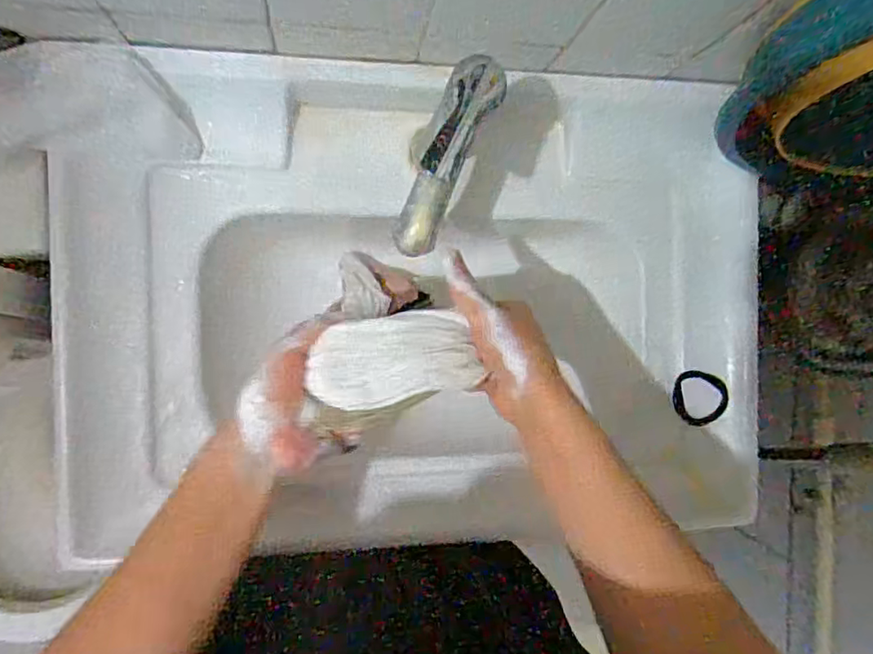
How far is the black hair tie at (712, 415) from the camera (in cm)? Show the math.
Endpoints: (671, 398), (729, 398)
Real size ≈ 5.4 cm
Size in the image = 729 - 671 = 58 px
Focal length ≈ 590 px
Depth = focal length · real size / size in the image = 590 · 5.4 / 58 = 54.9 cm
